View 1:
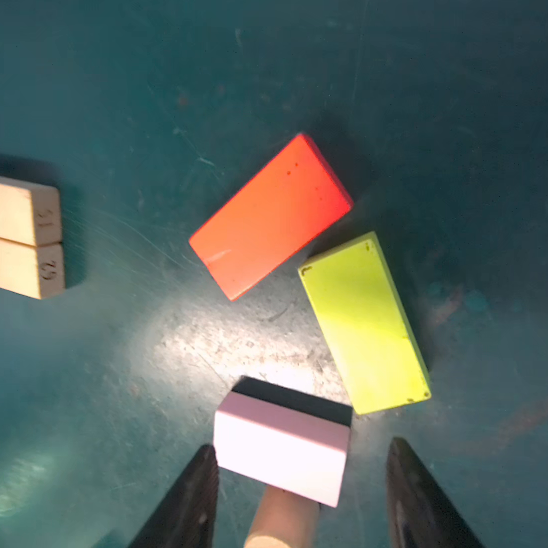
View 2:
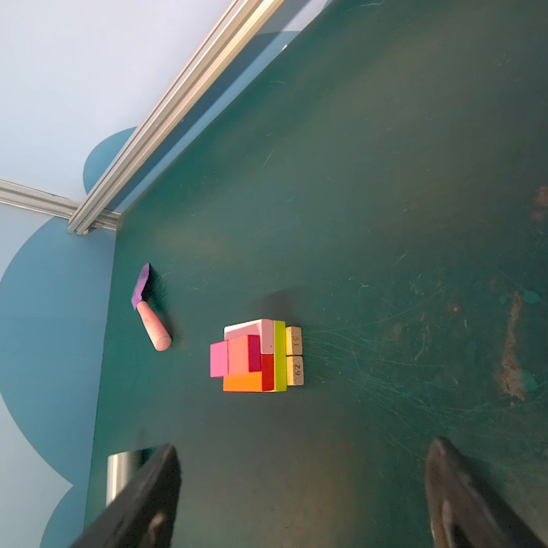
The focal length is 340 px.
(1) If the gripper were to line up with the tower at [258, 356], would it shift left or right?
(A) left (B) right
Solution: (A)
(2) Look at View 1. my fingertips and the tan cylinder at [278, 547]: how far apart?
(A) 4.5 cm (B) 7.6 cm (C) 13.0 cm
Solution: (B)
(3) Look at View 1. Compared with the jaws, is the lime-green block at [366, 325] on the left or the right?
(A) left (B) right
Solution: (B)
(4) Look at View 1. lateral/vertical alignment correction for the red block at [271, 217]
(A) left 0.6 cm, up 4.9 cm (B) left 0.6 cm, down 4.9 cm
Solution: (A)
